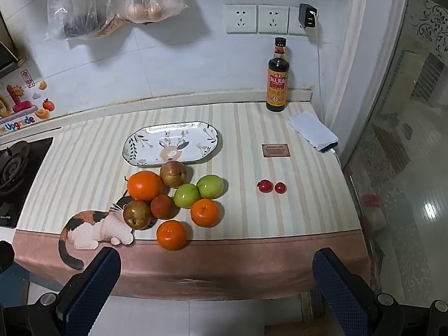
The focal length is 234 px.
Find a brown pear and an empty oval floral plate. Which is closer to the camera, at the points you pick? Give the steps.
Brown pear: pixel (138, 214), depth ≈ 48.1 cm
Empty oval floral plate: pixel (172, 144), depth ≈ 65.6 cm
Comparison: 48.1 < 65.6
Closer: brown pear
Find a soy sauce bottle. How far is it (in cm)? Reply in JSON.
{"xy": [278, 78], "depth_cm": 61.3}
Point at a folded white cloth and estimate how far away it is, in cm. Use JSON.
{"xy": [312, 130], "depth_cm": 63.6}
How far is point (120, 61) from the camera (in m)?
0.616
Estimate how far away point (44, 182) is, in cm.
62.9
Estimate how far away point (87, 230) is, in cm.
52.2
